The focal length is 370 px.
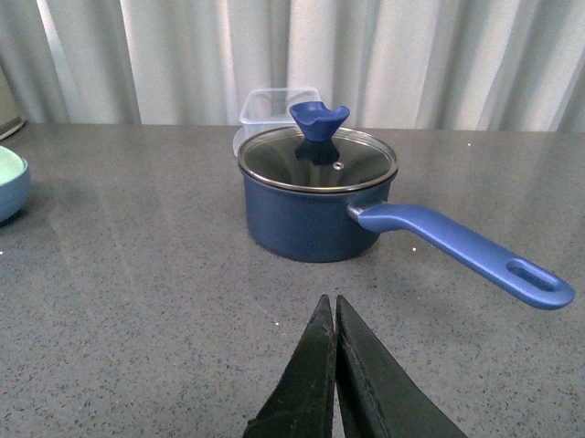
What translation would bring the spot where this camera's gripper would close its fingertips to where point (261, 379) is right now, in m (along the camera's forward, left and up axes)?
(0.164, 0.030, -0.091)

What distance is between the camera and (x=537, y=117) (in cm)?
73.7

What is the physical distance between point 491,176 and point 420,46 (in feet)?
0.92

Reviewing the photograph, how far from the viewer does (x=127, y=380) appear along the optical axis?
0.26 metres

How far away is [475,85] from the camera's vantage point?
27.58 inches

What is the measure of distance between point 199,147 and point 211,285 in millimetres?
369

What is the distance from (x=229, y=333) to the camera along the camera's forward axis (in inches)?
11.79

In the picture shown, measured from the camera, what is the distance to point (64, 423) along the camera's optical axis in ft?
0.78

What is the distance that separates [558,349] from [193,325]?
29.8 cm

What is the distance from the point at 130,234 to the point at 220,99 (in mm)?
414

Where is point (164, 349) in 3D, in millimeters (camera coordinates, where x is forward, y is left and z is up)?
(285, 101, -100)

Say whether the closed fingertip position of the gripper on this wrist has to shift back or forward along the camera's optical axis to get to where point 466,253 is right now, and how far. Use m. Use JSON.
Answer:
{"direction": "forward", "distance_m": 0.143}

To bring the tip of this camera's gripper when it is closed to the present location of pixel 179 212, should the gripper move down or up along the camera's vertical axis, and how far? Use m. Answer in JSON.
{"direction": "up", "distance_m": 0.037}

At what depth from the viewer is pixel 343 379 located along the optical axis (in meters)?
0.08

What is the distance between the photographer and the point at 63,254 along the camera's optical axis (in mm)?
385

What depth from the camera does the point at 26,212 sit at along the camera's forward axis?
17.91 inches

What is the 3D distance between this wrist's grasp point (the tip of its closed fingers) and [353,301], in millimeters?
241

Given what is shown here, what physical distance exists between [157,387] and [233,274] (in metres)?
0.13

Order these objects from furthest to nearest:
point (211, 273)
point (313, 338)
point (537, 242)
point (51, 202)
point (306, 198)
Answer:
point (51, 202)
point (537, 242)
point (211, 273)
point (306, 198)
point (313, 338)

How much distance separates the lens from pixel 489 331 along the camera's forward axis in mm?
303

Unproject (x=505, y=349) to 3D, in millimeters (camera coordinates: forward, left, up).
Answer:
(289, -170, -101)

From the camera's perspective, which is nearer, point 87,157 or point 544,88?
point 87,157

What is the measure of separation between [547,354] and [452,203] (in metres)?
0.24

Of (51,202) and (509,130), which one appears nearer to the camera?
(51,202)

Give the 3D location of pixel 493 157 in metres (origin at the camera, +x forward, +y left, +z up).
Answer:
(0.623, -0.345, 0.114)

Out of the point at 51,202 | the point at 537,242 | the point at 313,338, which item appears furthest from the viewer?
the point at 51,202

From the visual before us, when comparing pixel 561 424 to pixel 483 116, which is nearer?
pixel 561 424
